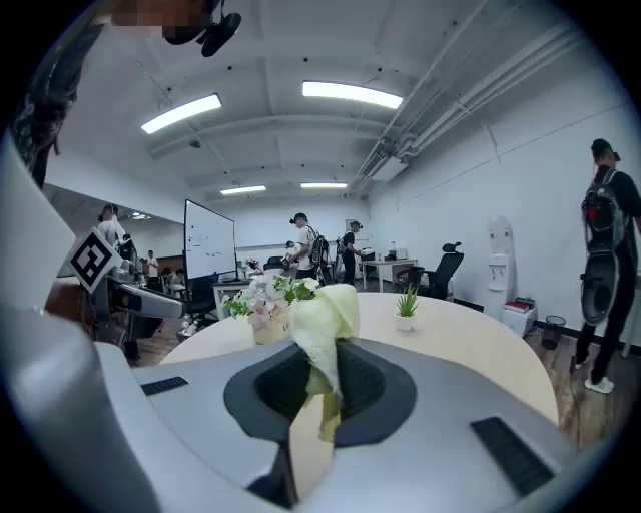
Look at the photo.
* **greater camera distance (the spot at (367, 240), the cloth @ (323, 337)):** The spot at (367, 240).
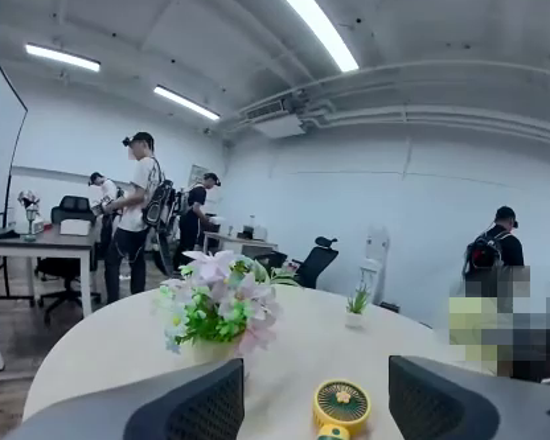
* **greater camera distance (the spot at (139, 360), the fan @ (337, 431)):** The spot at (139, 360).
